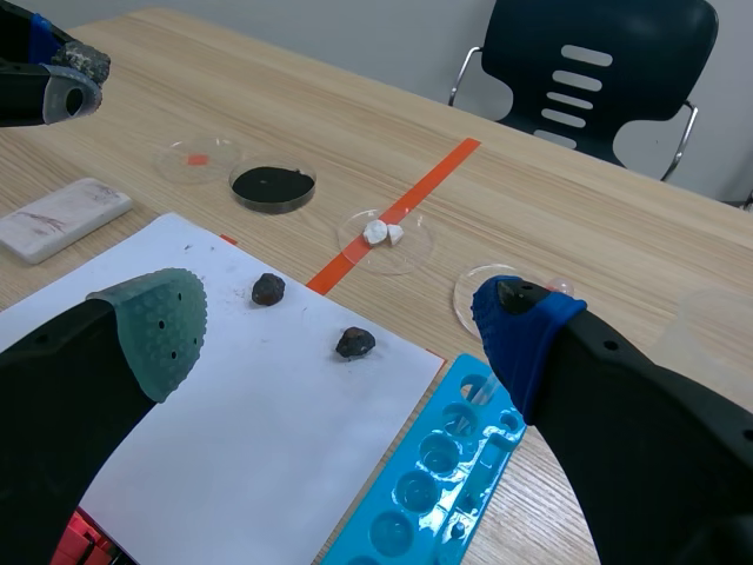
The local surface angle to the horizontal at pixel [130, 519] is 1°.
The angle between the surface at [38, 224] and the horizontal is 1°.
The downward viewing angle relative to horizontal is 47°.
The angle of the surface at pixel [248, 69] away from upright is 90°.
